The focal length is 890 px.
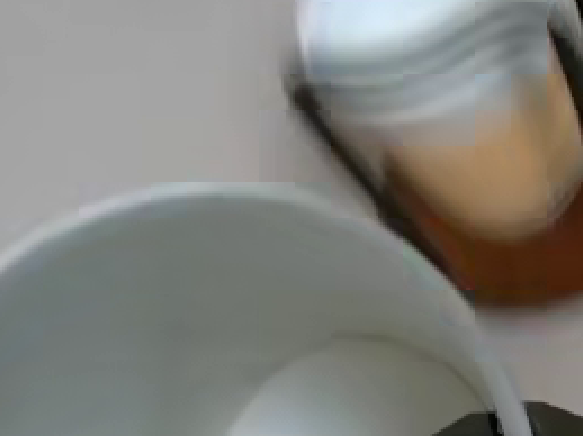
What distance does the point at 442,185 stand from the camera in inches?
10.04

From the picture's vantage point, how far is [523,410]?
0.08 meters

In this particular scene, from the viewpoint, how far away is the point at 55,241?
88 millimetres

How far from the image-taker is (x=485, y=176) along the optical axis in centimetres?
24.7

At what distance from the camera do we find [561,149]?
0.25 m

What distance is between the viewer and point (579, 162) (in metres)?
0.26
